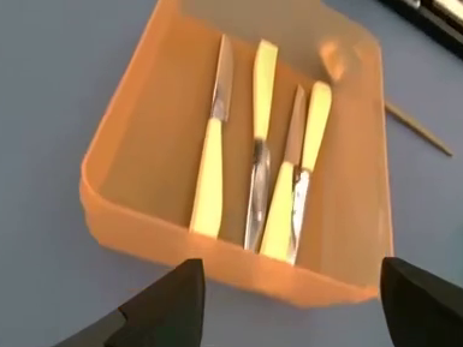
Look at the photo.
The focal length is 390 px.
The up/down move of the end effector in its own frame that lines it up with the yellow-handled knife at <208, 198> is 2.6cm down.
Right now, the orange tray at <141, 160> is 19.0cm from the gripper tips.
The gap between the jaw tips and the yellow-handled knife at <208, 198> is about 16.6cm.
